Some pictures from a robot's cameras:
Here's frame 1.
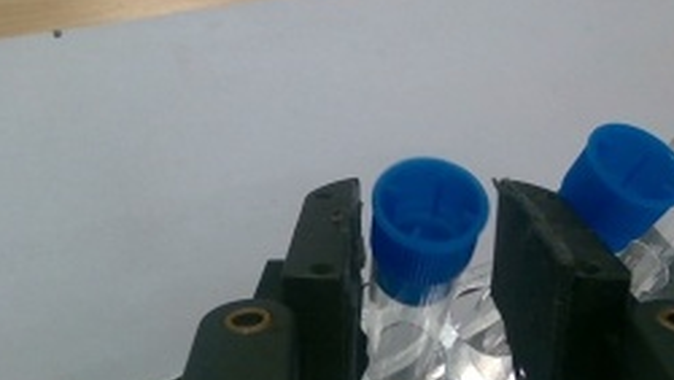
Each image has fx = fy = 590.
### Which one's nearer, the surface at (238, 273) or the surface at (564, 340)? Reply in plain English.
The surface at (564, 340) is nearer the lens.

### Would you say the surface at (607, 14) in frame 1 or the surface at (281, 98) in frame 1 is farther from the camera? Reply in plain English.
The surface at (607, 14) in frame 1 is the more distant one.

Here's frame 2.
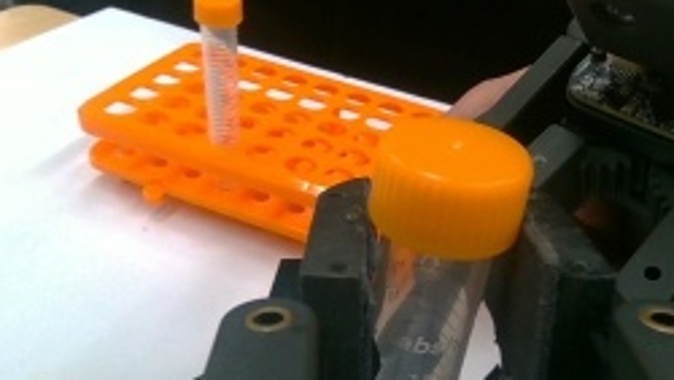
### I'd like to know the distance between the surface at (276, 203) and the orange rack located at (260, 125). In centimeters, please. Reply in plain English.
Around 4.7cm.

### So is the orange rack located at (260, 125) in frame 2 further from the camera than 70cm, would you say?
no

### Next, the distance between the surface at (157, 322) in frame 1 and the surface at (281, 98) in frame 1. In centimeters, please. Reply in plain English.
That's roughly 13.2cm.

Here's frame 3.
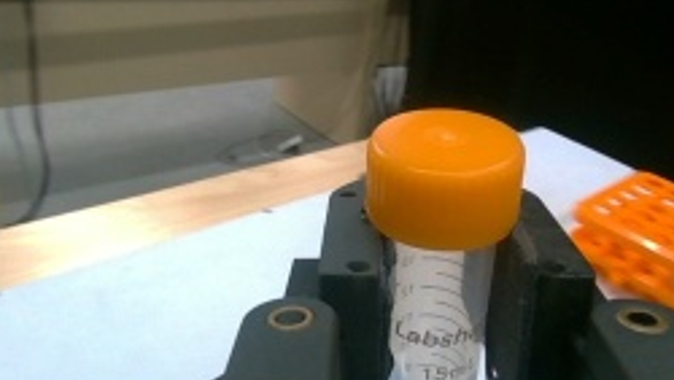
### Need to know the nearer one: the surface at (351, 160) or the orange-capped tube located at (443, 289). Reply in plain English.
That would be the orange-capped tube located at (443, 289).

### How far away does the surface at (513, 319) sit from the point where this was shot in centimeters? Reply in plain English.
Depth: 8.4cm.

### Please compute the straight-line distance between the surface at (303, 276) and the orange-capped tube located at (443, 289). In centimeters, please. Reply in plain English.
I'd say 2.2cm.

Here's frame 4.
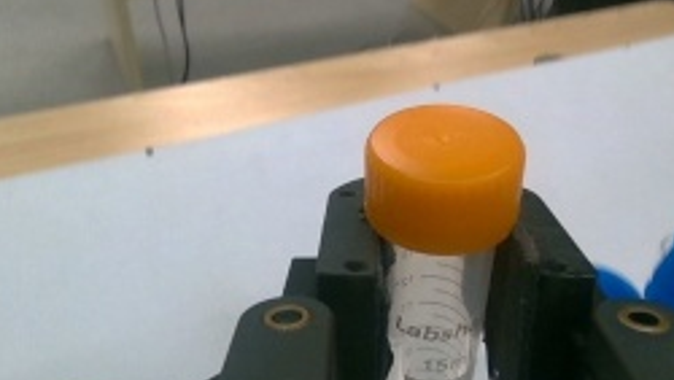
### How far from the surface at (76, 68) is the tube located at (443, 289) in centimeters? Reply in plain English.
~197.2cm

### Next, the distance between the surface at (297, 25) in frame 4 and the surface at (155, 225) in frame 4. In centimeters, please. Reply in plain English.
I'd say 192.6cm.

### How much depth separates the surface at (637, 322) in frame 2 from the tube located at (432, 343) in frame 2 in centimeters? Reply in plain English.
That's about 2.3cm.

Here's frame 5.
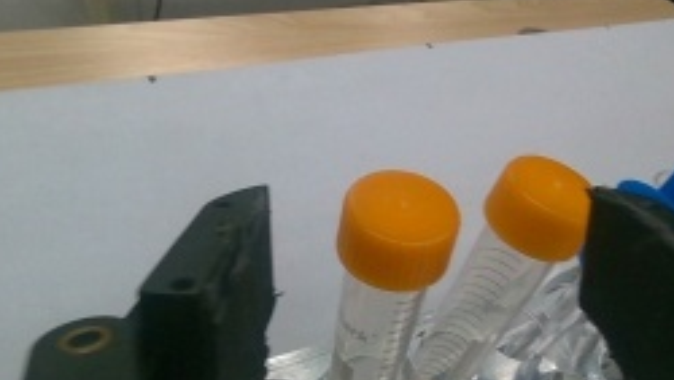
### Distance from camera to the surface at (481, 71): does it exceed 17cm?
yes

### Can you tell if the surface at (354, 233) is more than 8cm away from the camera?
yes

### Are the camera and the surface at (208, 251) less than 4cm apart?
no

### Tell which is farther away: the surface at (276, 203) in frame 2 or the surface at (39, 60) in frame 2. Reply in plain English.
The surface at (39, 60) in frame 2 sits farther back.

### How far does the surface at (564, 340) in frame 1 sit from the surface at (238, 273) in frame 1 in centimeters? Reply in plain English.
~16.1cm

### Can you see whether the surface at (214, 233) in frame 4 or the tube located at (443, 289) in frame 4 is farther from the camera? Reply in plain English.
The surface at (214, 233) in frame 4 is further away.

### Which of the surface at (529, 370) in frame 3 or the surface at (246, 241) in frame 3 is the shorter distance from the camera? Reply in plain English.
The surface at (529, 370) in frame 3.

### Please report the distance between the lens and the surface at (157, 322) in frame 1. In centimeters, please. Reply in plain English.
20.2cm.

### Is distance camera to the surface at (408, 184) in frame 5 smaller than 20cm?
yes

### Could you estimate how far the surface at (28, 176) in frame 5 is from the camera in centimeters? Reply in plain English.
Roughly 27.3cm from the viewpoint.

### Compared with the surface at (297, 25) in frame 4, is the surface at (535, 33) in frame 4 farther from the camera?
no

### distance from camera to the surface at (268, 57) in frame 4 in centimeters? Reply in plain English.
It's 190.9cm away.

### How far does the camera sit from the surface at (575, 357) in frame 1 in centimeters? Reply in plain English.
7.4cm.

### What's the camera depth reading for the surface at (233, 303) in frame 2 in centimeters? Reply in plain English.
The surface at (233, 303) in frame 2 sits about 29.3cm away.

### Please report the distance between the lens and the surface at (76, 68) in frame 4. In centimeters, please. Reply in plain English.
Looks like 184.7cm.

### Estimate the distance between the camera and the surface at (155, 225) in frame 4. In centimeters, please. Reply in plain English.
Around 29.3cm.

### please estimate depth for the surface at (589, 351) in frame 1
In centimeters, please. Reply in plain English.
Close to 7.3cm.

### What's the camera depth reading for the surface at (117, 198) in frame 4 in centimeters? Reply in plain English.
30.8cm from the camera.

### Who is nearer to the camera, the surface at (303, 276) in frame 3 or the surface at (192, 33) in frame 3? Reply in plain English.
Closer: the surface at (303, 276) in frame 3

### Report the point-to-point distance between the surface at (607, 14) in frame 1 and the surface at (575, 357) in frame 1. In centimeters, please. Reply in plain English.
Somewhere around 38.1cm.

